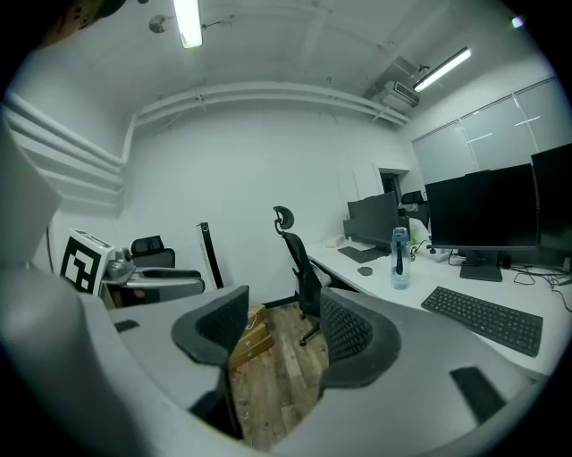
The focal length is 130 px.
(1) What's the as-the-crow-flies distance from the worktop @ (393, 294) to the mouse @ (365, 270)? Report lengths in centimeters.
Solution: Approx. 24.4 cm.
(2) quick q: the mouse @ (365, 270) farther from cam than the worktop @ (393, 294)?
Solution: Yes.
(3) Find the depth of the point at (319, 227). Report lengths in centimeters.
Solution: Approx. 182.3 cm.
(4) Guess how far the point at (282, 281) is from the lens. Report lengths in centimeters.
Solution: Approx. 168.8 cm.
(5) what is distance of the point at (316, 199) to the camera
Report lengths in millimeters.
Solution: Approx. 1837 mm.
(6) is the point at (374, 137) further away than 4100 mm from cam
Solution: No.
